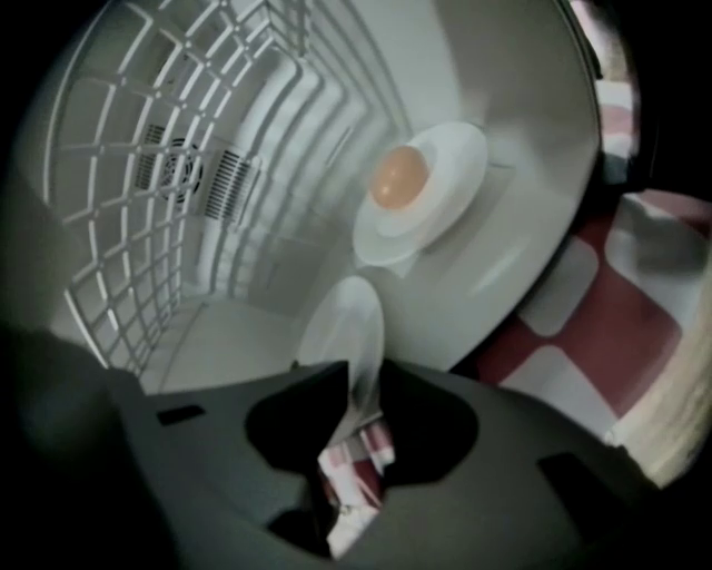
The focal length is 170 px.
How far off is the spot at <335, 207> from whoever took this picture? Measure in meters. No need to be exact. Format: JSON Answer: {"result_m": 0.21}
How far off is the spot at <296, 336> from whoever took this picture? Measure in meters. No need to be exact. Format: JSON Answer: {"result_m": 0.26}
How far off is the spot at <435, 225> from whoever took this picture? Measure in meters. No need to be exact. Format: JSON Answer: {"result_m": 0.10}
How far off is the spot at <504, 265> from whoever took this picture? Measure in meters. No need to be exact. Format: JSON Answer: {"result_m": 0.07}
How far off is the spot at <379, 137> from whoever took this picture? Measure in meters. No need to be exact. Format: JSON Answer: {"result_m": 0.17}
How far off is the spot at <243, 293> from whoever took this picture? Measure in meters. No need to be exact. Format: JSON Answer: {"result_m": 0.24}
